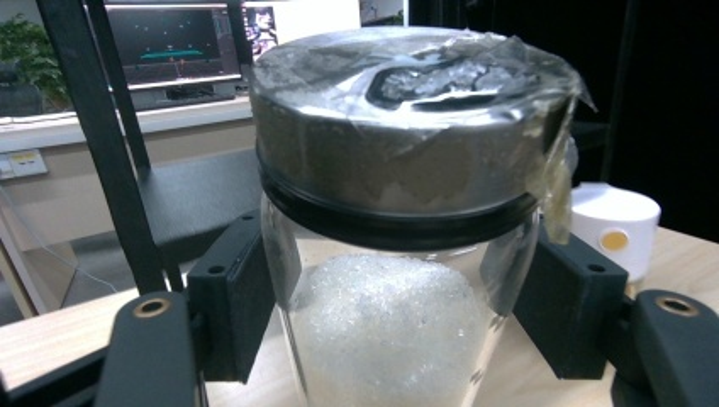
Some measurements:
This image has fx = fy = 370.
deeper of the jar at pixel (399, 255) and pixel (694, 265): pixel (694, 265)
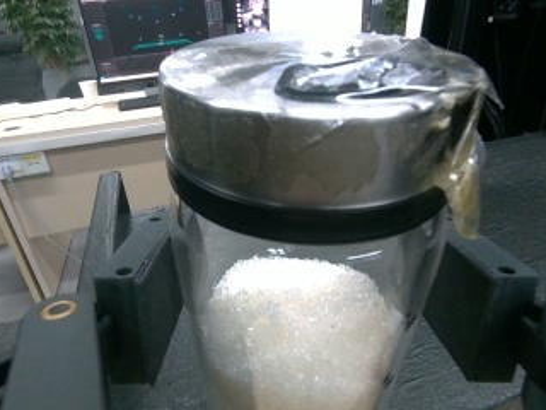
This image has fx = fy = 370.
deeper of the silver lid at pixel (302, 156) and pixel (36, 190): pixel (36, 190)
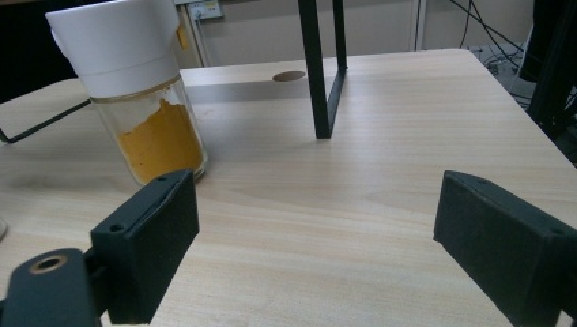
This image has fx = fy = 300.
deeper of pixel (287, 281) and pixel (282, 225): pixel (282, 225)
